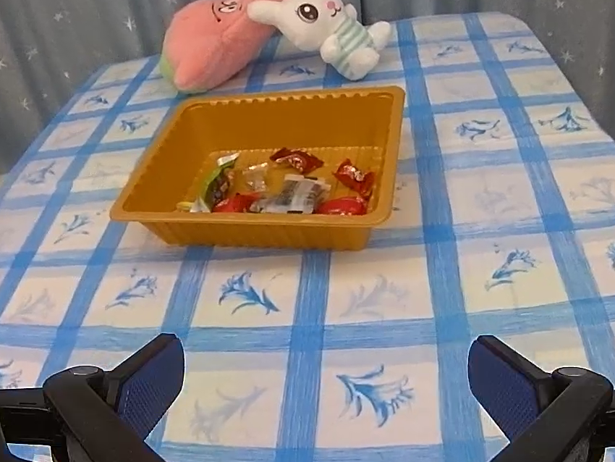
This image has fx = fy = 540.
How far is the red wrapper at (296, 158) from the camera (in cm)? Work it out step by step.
True span ~ 5.3 cm
Opposite edges: (276, 150), (317, 168)
Span in the image = sqrt((317 - 276)**2 + (168 - 150)**2) = 45 px
Depth = focal length * true span / span in the image = 540 * 5.3 / 45 = 63.6 cm
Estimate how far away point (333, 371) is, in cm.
40.8
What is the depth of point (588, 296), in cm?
41.5
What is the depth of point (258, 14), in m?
0.70
